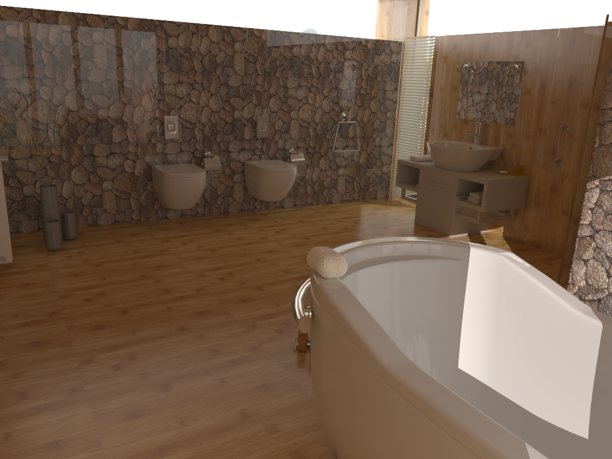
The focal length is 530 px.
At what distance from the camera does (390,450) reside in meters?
1.39

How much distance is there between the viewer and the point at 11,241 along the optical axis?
13.4ft

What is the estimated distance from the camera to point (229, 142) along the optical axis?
4957 mm

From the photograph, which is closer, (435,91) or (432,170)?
(432,170)

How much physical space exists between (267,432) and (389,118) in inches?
174

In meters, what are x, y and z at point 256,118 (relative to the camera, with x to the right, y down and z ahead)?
(-0.47, -1.05, 5.03)

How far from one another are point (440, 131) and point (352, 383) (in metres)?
4.26

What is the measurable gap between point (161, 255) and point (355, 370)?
2702 mm

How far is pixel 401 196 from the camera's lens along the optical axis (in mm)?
5241

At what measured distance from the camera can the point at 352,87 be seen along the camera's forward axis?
547cm

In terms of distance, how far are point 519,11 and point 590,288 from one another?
285cm

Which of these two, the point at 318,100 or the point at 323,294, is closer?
the point at 323,294

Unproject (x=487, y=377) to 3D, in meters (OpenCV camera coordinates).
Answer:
(0.70, 0.57, 2.05)

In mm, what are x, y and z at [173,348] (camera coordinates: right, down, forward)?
(-654, 583, 2607)

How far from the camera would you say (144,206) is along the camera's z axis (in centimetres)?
472

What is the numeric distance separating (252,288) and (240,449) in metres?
1.52

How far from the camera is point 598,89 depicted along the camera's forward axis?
8.69 ft

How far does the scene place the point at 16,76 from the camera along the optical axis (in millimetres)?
3978

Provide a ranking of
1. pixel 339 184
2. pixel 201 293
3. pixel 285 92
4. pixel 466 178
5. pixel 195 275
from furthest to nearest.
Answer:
1. pixel 339 184
2. pixel 285 92
3. pixel 466 178
4. pixel 195 275
5. pixel 201 293

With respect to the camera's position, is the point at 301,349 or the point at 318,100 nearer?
the point at 301,349

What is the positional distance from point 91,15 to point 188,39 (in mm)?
780

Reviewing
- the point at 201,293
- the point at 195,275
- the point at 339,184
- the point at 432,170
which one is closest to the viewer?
the point at 201,293

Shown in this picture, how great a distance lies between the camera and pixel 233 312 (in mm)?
3019
